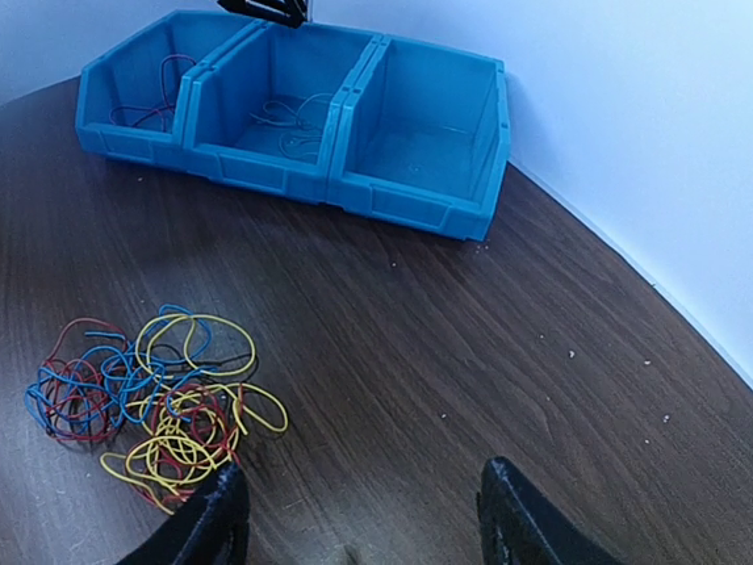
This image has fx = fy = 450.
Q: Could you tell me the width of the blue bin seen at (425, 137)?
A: 0.150 meters
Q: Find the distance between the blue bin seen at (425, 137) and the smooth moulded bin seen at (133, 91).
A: 0.380 meters
